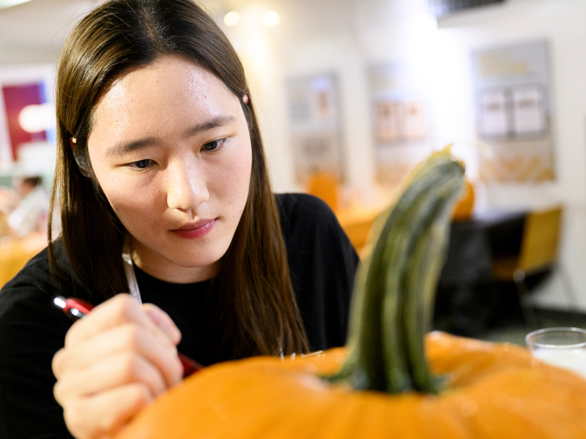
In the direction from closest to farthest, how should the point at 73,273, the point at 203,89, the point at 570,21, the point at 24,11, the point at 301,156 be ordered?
the point at 203,89
the point at 73,273
the point at 570,21
the point at 24,11
the point at 301,156

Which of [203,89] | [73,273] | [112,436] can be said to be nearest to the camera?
[112,436]

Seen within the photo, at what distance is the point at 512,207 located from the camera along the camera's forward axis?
4941 millimetres

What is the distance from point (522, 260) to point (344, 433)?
4306 mm

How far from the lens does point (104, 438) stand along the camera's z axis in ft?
1.33

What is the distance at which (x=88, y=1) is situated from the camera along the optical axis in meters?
5.07

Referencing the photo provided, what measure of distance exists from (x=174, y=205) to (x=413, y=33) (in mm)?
4966

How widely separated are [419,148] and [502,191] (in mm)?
844

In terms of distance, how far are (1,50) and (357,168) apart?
4.83 m

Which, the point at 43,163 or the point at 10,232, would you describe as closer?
the point at 10,232

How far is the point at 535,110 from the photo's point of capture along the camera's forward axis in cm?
467

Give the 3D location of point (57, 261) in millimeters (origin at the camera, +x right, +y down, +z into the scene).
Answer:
(-358, 63, 955)

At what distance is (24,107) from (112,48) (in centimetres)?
1312

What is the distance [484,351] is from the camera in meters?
0.41

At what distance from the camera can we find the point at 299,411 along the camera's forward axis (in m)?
0.33

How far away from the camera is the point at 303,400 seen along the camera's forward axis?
34cm

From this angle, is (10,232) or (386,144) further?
(386,144)

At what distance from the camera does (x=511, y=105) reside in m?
4.81

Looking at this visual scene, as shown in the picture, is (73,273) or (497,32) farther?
(497,32)

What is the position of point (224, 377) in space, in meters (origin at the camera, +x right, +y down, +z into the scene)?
(-0.04, 0.09, 0.37)

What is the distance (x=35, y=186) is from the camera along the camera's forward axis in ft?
17.6

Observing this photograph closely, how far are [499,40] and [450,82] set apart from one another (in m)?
0.53

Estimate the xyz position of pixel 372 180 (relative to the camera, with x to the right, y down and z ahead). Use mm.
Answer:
(746, -372, 5885)
